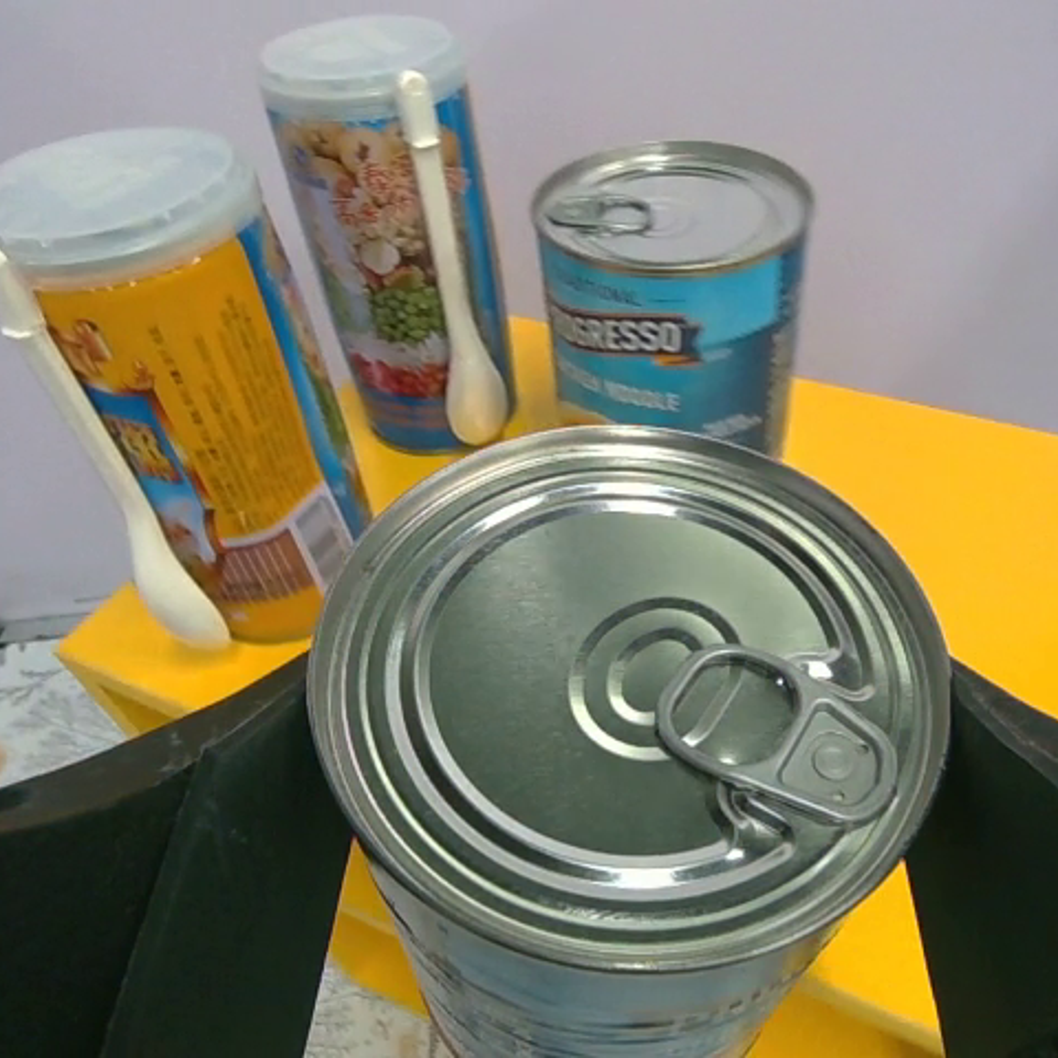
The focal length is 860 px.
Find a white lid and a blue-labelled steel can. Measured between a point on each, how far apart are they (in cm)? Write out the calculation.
White lid: pixel (329, 67), depth ≈ 25.7 cm
Blue-labelled steel can: pixel (668, 241), depth ≈ 24.8 cm
Difference in the image plane ≈ 11.7 cm
Depth difference = 25.7 − 24.8 = 0.9 cm
Straight-line distance = √(difference in the image plane² + depth difference²) = √(11.7² + 0.9²) = 11.7 cm
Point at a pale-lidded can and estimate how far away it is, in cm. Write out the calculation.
Position in the image: (629, 682)
Edges: (316, 741), (946, 741)
Size in pixels = 946 − 316 = 630 px
True size ≈ 7.8 cm
Distance = focal length × true size ÷ size in pixels = 860 × 7.8 ÷ 630 = 10.6 cm
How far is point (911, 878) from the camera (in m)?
0.125
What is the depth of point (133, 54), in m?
0.461
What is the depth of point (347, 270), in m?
0.293
